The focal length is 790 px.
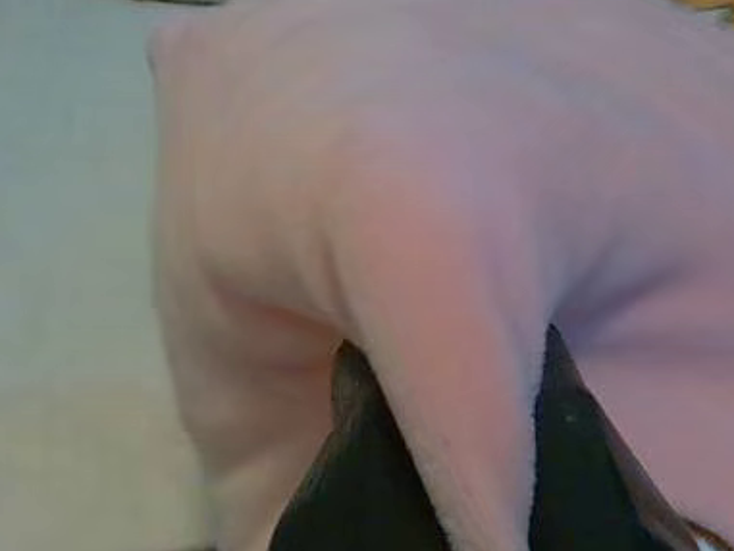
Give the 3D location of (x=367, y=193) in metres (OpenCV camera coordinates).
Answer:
(0.000, -0.008, 0.076)

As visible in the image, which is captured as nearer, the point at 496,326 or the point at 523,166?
the point at 496,326

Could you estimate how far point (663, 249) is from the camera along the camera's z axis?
11.1 centimetres

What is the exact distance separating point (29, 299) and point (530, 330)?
19.71 inches

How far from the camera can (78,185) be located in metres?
0.64

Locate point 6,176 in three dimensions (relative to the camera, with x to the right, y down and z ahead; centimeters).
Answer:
(-29.5, -8.2, 65.3)

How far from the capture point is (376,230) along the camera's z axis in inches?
2.85

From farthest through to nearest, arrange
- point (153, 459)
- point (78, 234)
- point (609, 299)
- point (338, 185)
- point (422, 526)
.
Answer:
point (78, 234) → point (153, 459) → point (609, 299) → point (338, 185) → point (422, 526)

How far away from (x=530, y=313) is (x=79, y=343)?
44.5 cm

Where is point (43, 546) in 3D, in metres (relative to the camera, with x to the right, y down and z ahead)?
(-0.143, 0.120, 0.351)

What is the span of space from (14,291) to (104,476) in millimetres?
191

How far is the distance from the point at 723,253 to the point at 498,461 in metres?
0.08

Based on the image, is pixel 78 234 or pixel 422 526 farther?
pixel 78 234

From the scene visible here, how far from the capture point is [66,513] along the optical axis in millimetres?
367

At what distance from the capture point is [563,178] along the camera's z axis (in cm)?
9.3

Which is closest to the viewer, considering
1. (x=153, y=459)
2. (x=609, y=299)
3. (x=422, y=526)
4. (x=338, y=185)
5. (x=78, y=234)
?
(x=422, y=526)

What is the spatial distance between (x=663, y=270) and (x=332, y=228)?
5.8 cm

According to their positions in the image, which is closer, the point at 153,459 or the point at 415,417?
the point at 415,417

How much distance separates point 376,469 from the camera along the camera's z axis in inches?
2.46

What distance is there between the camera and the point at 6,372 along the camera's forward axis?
1.489ft

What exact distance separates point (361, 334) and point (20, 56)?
3.001 feet

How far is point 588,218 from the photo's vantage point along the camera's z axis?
0.315 ft

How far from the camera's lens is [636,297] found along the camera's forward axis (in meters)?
0.11
